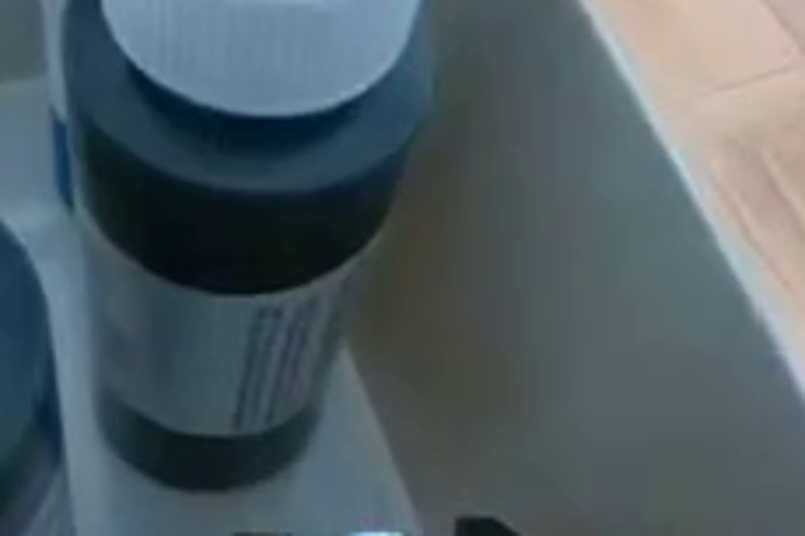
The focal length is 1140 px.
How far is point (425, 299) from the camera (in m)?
0.150
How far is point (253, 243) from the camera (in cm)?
10.4
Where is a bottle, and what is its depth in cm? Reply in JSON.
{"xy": [243, 47], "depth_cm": 8.8}
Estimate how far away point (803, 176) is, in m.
0.210
